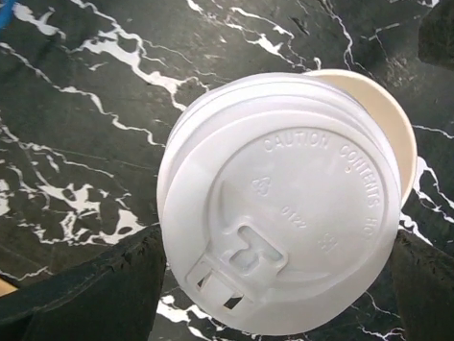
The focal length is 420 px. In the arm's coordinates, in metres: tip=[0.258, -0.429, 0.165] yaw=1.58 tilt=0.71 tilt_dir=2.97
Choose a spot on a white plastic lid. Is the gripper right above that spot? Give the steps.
White plastic lid: pixel (282, 203)
Where the gripper would land: (276, 234)
Offset right in the picture ≈ -0.001 m
Offset up in the picture ≈ 0.015 m
Picture right, in the arm's axes = (cos(yaw), sin(yaw)) = (cos(1.58), sin(1.58)) = (-0.009, 1.000)
Picture up, in the arm's axes = (-sin(yaw), cos(yaw)) = (-1.000, -0.009)
Move = offset right × picture right + offset up × picture up = -0.001 × (-0.009, 1.000) + 0.015 × (-1.000, -0.009) = (-0.015, -0.001) m
New position = tip + move = (0.258, -0.429) + (-0.015, -0.001) = (0.243, -0.430) m
Distance to move = √((-0.015)² + (-0.001)²) = 0.015 m
Lined up (within 0.02 m)? 0.015 < 0.02, so yes
